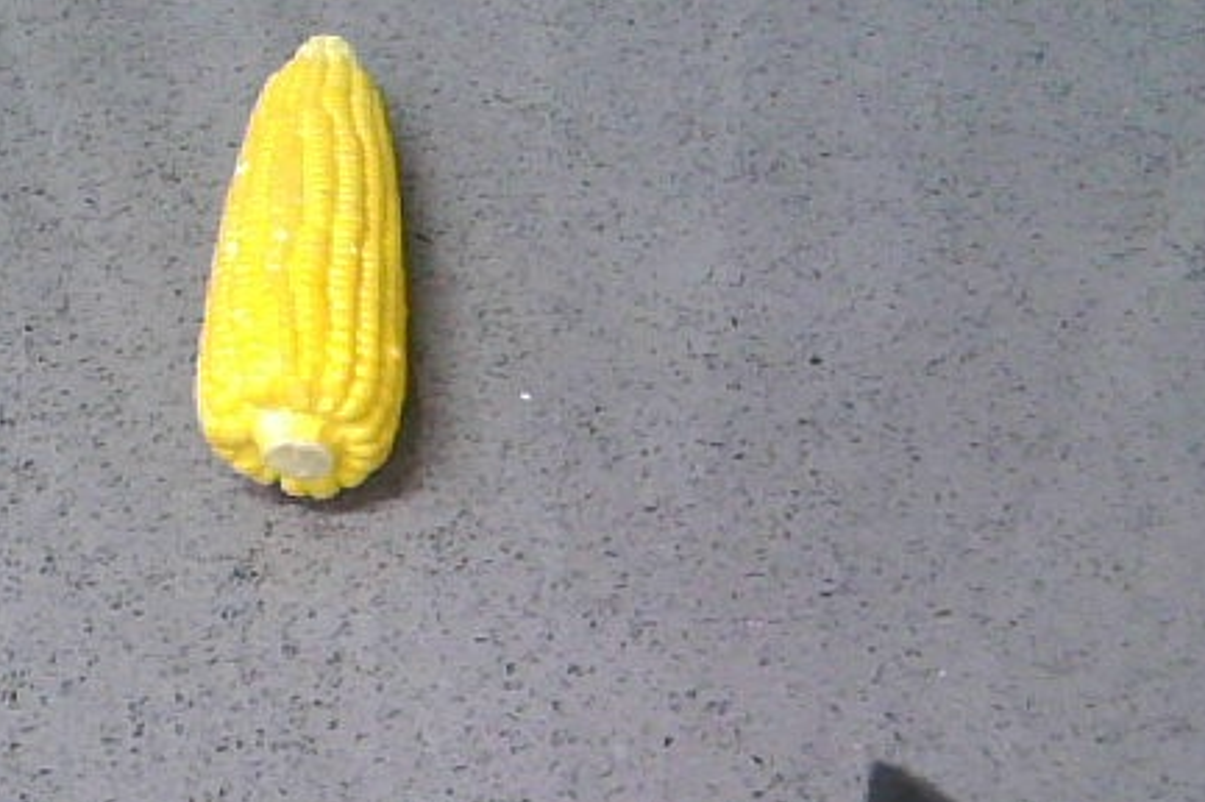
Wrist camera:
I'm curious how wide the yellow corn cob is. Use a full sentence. Side to side, the width of the yellow corn cob is about 0.048 metres.
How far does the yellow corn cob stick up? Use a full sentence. The yellow corn cob stands 0.046 metres high.
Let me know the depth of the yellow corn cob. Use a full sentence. The camera sees the yellow corn cob at a depth of 0.326 metres.
